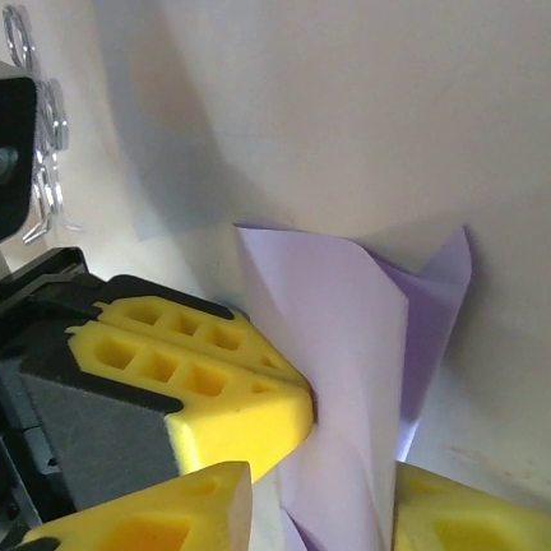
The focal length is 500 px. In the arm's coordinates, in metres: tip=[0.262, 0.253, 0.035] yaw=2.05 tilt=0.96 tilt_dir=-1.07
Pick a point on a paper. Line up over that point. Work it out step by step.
Paper: pixel (351, 319)
Where the gripper would land: (387, 444)
Error right in the picture ≈ -0.016 m
Error up in the picture ≈ 0.021 m
Picture right, in the arm's axes = (cos(yaw), sin(yaw)) = (cos(2.05), sin(2.05)) = (-0.461, 0.887)
Picture up, in the arm's axes = (-sin(yaw), cos(yaw)) = (-0.887, -0.461)
Move = error right × picture right + error up × picture up = -0.016 × (-0.461, 0.887) + 0.021 × (-0.887, -0.461) = (-0.011, -0.024) m
Target = tip + move = (0.262, 0.253) + (-0.011, -0.024) = (0.251, 0.229) m
Length of the move = √((-0.011)² + (-0.024)²) = 0.026 m
Lined up to begin with (within 0.02 m)? 0.026 ≥ 0.02, so no
